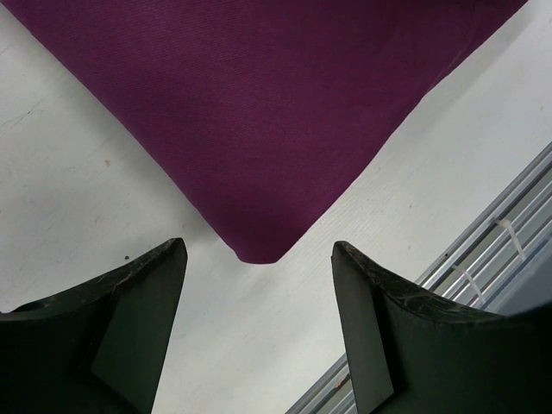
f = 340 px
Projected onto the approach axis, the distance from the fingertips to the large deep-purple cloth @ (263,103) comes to 68 millimeters.
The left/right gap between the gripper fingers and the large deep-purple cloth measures 2 millimeters to the right.
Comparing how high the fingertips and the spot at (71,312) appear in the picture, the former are higher.
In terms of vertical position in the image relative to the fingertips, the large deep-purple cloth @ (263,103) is further up.
